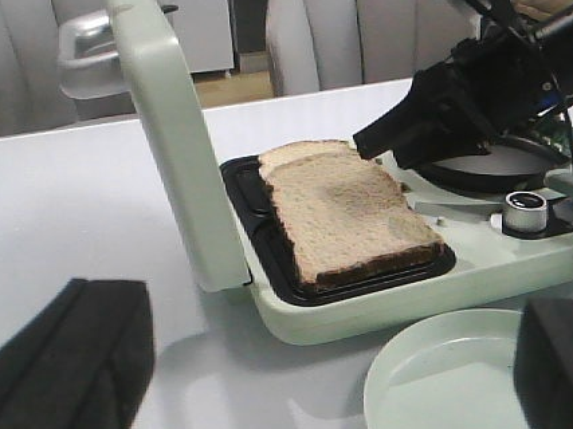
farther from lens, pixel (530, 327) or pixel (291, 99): pixel (291, 99)
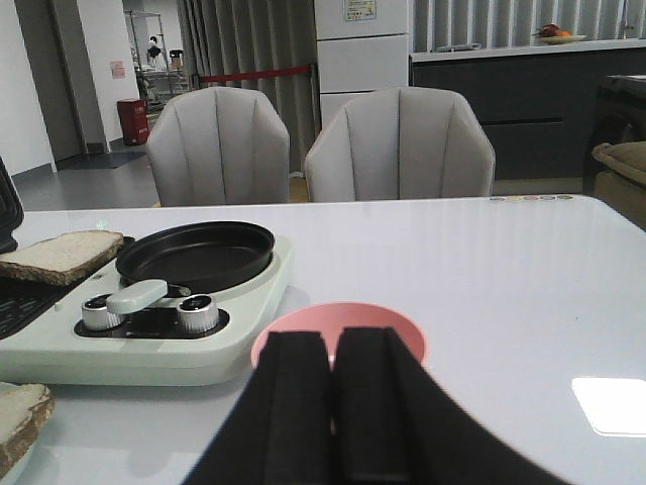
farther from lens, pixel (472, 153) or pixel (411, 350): pixel (472, 153)
